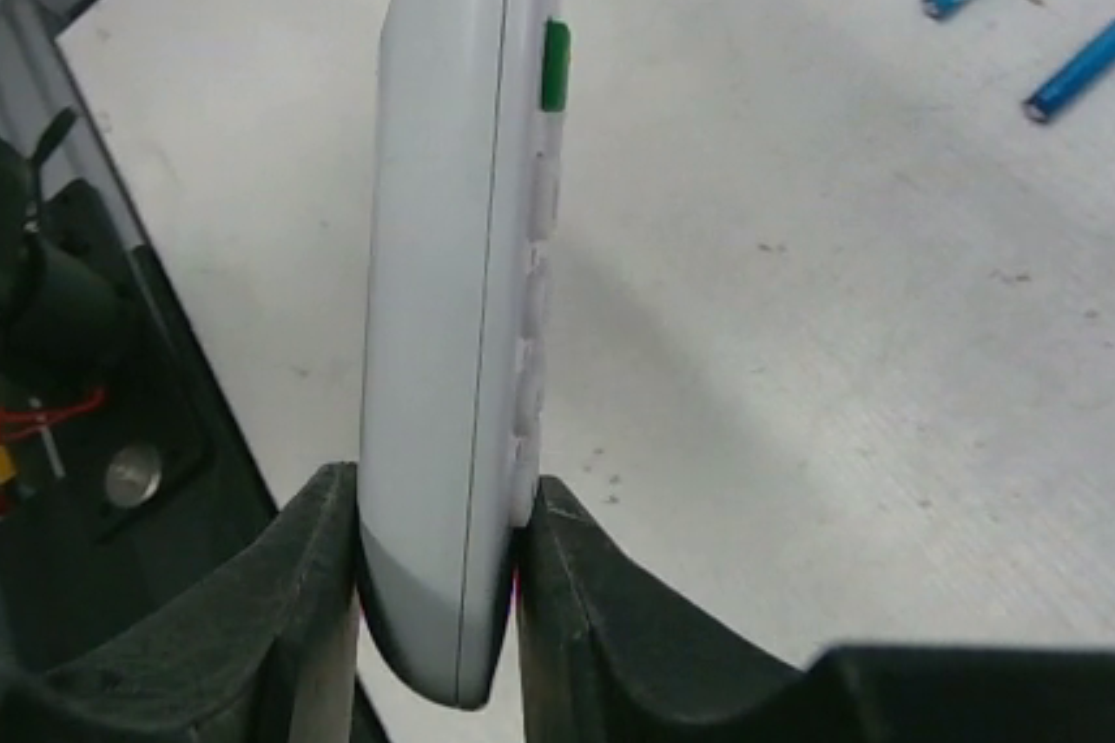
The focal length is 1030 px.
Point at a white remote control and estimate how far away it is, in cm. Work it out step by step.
Location: (472, 84)
Edges: (376, 219), (551, 227)
Size in the image = sqrt((551 - 376)**2 + (227 - 219)**2) = 175 px
Actual size ~ 1.9 cm
Distance = focal length * actual size / size in the image = 1030 * 1.9 / 175 = 11.2 cm
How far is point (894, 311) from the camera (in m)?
0.35
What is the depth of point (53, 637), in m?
0.45
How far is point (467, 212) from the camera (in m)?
0.11
